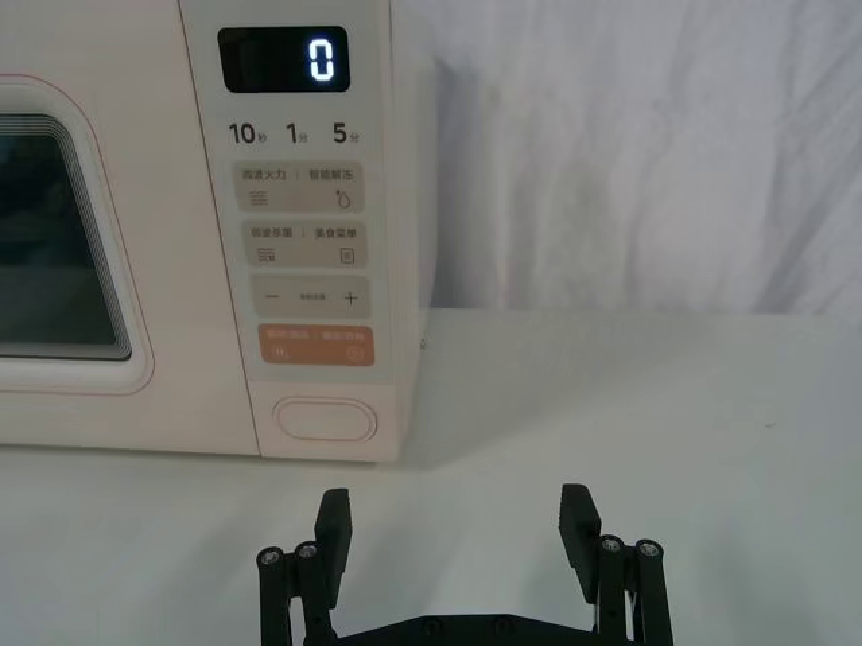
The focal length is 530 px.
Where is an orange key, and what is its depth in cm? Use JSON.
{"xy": [319, 346], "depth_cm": 27.0}
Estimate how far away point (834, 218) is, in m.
0.533
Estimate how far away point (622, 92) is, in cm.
50.6
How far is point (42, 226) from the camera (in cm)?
25.8
